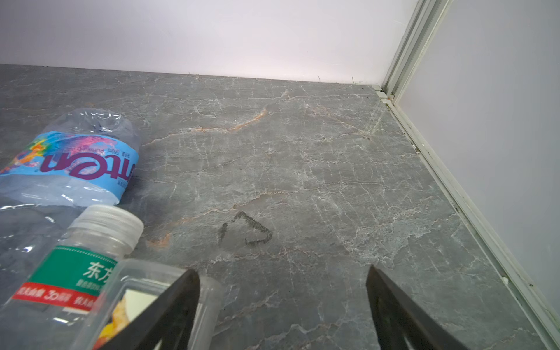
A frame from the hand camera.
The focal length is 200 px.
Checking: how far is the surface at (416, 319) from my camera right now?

6.3 cm.

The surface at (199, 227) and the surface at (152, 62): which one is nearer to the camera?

The surface at (199, 227).

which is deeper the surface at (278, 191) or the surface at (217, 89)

The surface at (217, 89).

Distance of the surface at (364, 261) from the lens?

17.6 cm.

